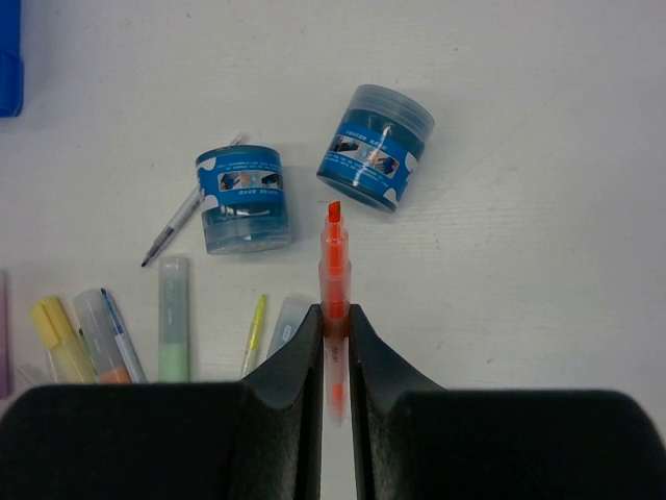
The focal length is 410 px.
Input: Tell me whether the orange pen at x=333, y=261 is closer to the camera than the table at x=541, y=208.
1. Yes
2. No
Output: 1
Input: Depth comparison between the spot at pixel x=61, y=183 and the spot at pixel x=350, y=138: which is farther?
1. the spot at pixel x=350, y=138
2. the spot at pixel x=61, y=183
Output: 2
Input: How far does the camera sit from the spot at pixel x=70, y=343?
1. 25 cm
2. 36 cm
Output: 2
Input: The spot at pixel x=649, y=214 — depth?
1. 30 cm
2. 214 cm
3. 58 cm
4. 111 cm
Output: 1
Input: distance camera the spot at pixel x=435, y=300
1. 18 cm
2. 32 cm
Output: 2
Input: Depth reading at the spot at pixel x=261, y=370?
1. 9 cm
2. 1 cm
3. 5 cm
4. 2 cm
Output: 1
